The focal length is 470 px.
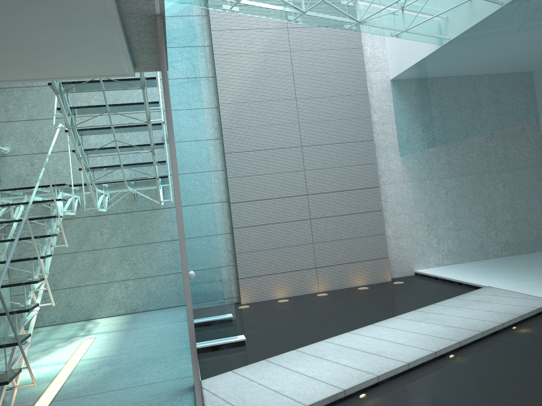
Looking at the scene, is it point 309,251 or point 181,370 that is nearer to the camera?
point 181,370

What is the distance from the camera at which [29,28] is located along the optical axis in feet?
7.00

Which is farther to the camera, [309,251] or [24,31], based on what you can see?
[309,251]

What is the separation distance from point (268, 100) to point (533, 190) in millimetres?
4128

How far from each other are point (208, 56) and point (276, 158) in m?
1.57

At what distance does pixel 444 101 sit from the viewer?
17.4 ft

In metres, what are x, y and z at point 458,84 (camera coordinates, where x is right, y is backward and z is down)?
(2.01, -5.03, -1.10)

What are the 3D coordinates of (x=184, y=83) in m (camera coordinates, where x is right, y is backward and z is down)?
(-0.75, -4.05, -0.89)

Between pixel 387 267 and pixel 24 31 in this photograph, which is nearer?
pixel 24 31

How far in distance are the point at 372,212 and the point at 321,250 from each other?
849mm

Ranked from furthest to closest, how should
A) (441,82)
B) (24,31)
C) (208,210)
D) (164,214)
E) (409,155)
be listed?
(409,155)
(164,214)
(441,82)
(208,210)
(24,31)

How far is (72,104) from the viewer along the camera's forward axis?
5651 millimetres

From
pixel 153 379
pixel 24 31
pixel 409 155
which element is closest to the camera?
pixel 24 31

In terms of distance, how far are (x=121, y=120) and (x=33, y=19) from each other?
379 centimetres

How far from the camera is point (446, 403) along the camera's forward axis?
8.06ft

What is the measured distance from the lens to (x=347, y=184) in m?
6.09

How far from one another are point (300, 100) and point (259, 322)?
112 inches

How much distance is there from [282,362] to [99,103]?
398cm

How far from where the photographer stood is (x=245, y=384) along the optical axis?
9.52 feet

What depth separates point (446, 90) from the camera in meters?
5.24

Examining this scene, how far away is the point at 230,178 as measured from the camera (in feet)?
19.0

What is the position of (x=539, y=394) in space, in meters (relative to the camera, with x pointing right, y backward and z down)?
(1.40, -2.44, 1.08)

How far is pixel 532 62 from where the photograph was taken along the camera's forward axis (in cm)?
399
